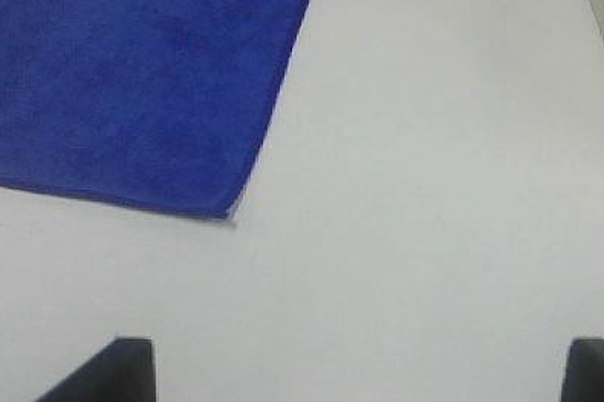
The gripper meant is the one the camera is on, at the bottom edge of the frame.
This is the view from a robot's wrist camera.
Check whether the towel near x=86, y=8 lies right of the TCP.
No.
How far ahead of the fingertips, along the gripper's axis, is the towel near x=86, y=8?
367 millimetres.
